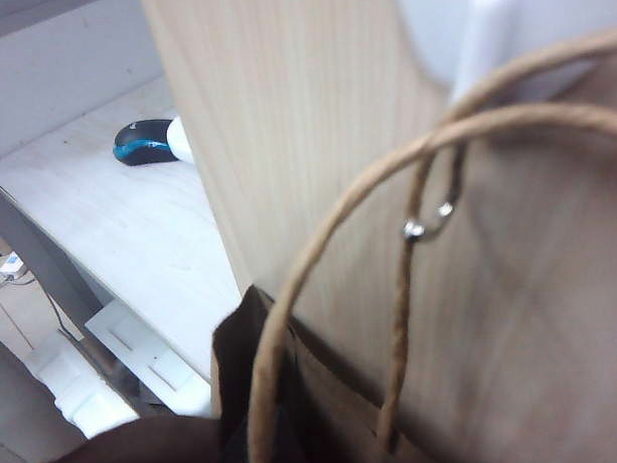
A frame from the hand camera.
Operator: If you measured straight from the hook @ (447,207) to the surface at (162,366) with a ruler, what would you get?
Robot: Close to 0.623m.
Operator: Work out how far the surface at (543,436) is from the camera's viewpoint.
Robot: Close to 0.111m.
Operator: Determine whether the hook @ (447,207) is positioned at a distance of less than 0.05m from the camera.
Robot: Nope
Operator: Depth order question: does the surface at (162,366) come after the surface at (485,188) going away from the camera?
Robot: Yep
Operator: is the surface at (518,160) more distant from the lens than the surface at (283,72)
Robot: Nope
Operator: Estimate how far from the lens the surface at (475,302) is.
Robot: It's roughly 0.099m from the lens.
